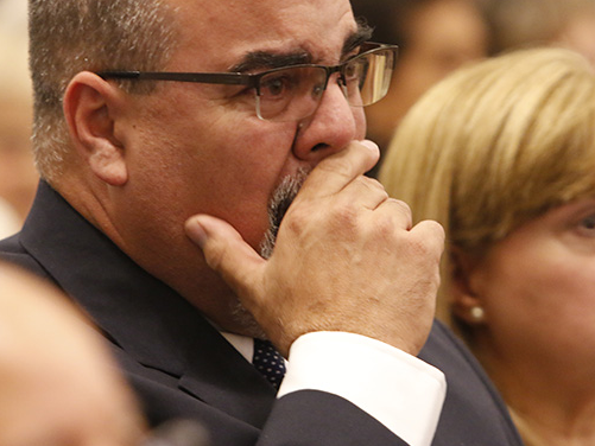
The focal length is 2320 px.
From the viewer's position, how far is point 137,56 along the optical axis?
3.24 m

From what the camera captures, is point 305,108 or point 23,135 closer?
point 305,108

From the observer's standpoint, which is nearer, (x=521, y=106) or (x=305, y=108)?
(x=305, y=108)

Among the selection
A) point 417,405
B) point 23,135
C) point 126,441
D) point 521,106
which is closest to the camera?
point 126,441

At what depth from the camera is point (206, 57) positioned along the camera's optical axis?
3232 millimetres

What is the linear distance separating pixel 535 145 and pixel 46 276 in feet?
4.31

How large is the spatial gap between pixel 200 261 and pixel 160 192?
0.37 ft

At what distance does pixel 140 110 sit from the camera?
326 centimetres

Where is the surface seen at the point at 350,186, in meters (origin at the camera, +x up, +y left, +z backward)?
(0.05, -0.07, -3.26)

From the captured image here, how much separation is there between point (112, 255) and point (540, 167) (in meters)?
1.21

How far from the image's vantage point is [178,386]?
3.07m

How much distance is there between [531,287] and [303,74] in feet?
3.82

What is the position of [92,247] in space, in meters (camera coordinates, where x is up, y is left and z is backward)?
(-0.03, 0.29, -3.24)

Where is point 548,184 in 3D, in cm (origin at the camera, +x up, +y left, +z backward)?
(7, -46, -425)

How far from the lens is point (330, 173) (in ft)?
10.7

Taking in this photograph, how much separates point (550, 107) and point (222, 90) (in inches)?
48.1

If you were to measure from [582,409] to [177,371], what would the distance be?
5.21 ft

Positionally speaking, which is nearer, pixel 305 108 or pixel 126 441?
pixel 126 441

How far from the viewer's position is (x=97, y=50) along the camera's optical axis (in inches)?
129

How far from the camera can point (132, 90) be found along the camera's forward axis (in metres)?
3.26

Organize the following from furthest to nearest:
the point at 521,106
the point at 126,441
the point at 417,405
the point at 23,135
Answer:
the point at 23,135
the point at 521,106
the point at 417,405
the point at 126,441

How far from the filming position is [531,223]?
4.33m

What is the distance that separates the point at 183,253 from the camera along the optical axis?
129 inches
